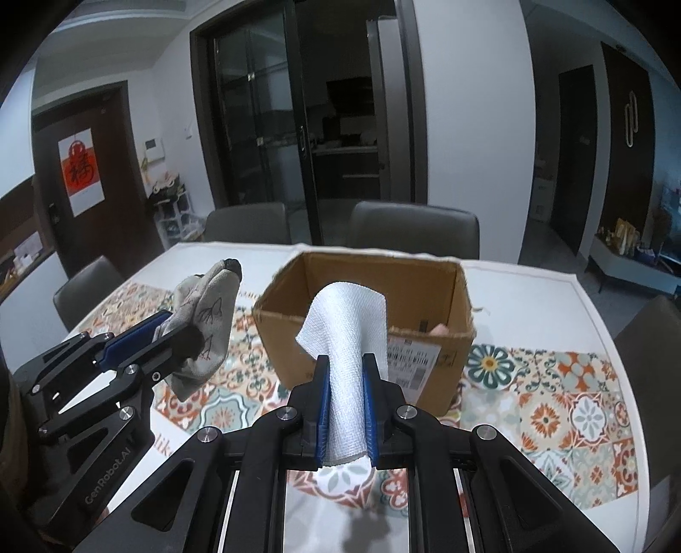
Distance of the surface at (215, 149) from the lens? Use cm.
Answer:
approximately 157.7 cm
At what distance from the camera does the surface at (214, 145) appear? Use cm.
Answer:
approximately 155.2 cm
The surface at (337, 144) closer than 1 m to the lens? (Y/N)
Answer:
N
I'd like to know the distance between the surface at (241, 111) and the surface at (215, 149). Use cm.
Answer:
approximately 36.0 cm
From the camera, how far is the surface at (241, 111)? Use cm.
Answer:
approximately 139.9 cm
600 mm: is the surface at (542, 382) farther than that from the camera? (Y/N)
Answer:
N
